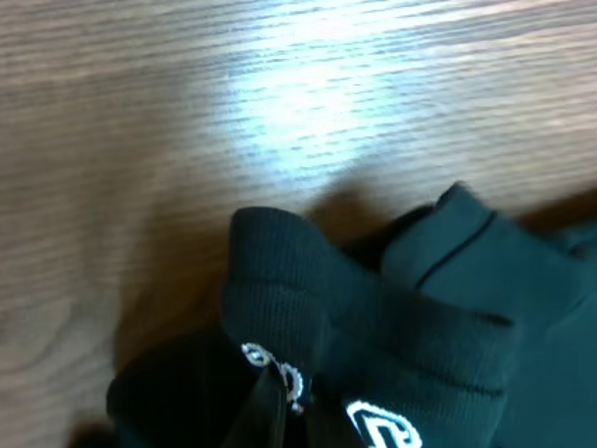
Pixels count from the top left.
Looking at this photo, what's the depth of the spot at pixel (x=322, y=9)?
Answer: Roughly 7.3 inches from the viewpoint.
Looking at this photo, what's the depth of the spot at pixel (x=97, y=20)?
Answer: It's about 6.8 inches away.
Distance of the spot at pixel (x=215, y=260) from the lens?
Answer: It's roughly 7.9 inches from the lens.
